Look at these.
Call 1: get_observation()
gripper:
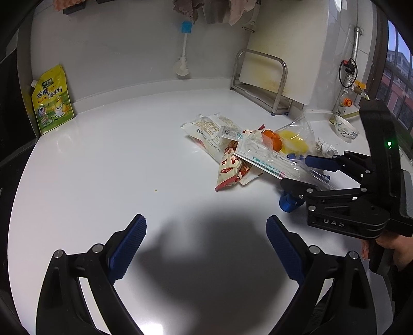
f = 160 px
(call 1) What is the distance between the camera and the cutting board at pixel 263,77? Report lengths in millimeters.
roughly 387 millimeters
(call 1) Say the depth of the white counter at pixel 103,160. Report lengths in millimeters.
roughly 217 millimeters
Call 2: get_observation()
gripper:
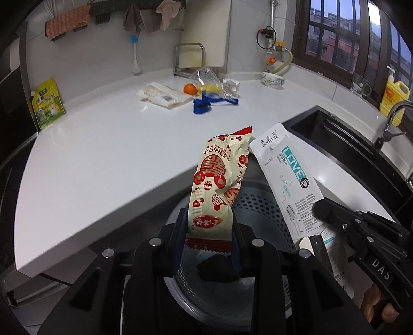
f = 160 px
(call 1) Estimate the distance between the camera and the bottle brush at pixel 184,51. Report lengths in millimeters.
roughly 359 millimeters
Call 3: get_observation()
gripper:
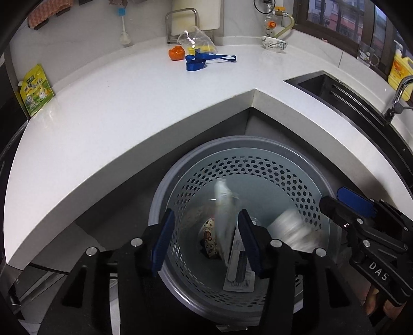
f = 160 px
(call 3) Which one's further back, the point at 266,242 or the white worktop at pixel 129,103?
the white worktop at pixel 129,103
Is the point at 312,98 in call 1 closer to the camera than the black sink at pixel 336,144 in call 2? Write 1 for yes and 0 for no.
1
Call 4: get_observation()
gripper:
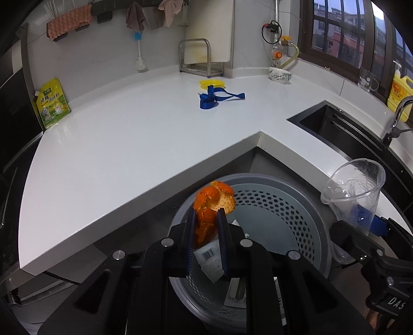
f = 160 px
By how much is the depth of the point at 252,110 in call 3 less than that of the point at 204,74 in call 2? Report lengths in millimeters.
95 millimeters
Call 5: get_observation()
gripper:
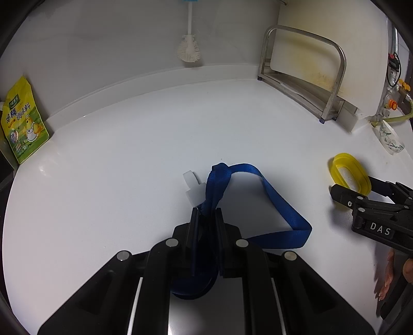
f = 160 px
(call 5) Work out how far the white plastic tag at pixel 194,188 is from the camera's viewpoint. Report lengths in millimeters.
roughly 148 millimeters
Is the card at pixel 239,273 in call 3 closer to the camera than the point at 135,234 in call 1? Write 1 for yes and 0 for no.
0
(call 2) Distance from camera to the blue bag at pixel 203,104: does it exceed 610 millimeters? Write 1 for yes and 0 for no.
0
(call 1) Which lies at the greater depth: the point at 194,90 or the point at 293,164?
the point at 194,90
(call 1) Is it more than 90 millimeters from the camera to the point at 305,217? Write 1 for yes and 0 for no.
1
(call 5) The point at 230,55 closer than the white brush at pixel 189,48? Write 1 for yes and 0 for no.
0
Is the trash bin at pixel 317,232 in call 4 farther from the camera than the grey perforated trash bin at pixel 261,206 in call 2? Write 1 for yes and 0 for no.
0
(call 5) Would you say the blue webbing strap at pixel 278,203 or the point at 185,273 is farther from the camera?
the blue webbing strap at pixel 278,203
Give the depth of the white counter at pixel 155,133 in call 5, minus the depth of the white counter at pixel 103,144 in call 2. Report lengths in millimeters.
-49 millimeters
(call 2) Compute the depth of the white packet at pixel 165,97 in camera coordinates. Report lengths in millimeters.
roughly 352 millimeters
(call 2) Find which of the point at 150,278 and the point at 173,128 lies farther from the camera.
the point at 173,128
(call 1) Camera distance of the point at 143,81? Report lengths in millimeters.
roughly 381 millimeters
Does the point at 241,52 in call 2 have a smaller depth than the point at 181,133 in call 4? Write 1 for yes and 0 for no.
0
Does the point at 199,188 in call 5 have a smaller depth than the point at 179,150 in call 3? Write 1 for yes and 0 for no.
1
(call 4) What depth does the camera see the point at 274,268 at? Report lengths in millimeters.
roughly 63 millimeters
